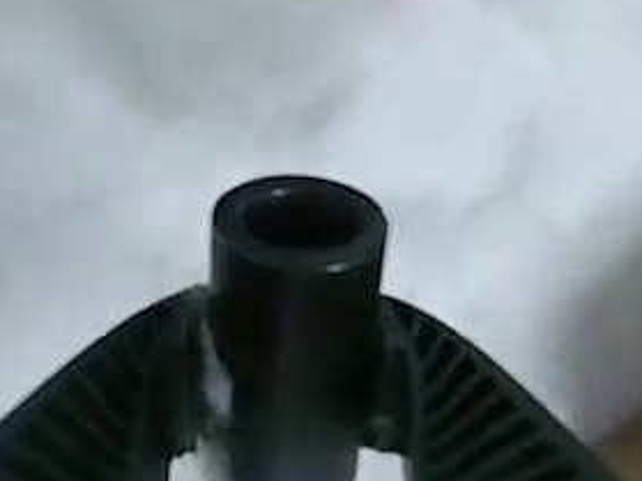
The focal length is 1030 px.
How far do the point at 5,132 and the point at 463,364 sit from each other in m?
0.09

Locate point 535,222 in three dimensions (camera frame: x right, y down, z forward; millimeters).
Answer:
(40, -3, 192)

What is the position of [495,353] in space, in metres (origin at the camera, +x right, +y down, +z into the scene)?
(0.033, 0.021, 0.198)

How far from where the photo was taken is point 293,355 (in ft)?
0.39

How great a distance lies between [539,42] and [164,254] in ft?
0.25

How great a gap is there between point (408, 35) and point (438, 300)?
0.05 m

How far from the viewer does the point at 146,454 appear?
0.11m

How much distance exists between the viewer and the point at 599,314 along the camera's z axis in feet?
0.65

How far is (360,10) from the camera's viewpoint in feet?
0.58

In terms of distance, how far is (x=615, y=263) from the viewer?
196mm

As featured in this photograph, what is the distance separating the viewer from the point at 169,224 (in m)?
0.18

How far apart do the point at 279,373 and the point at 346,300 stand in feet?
0.04

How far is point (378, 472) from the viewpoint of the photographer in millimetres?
199

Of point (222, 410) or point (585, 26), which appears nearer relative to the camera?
point (222, 410)

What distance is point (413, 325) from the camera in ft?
0.42

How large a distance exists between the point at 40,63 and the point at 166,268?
0.04 m

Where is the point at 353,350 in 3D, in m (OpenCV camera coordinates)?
(0.004, 0.013, 0.122)

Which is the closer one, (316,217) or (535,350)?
(316,217)

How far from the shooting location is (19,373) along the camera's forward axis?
0.589ft

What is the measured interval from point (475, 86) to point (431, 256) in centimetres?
3.2

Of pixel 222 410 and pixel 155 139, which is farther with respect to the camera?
pixel 155 139
